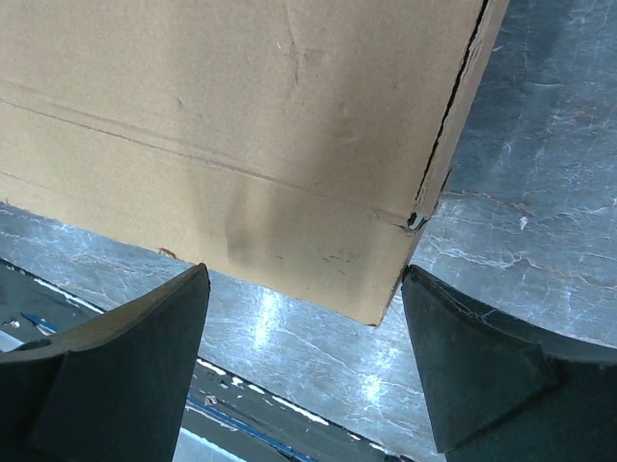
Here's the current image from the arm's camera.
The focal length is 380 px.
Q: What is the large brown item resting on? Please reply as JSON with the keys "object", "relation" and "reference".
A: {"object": "brown cardboard", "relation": "on", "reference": "scuffed grey surface"}
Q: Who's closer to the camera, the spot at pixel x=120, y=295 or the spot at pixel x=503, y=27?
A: The spot at pixel x=503, y=27 is the nearer one.
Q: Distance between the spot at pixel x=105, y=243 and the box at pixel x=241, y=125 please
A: About 8 inches, straight-line.
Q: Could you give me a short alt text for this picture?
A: Gripper fingers beside brown cardboard on a scuffed surface
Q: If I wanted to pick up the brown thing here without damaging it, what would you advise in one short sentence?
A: Grip it gently so the cardboard doesn't crease or tear.
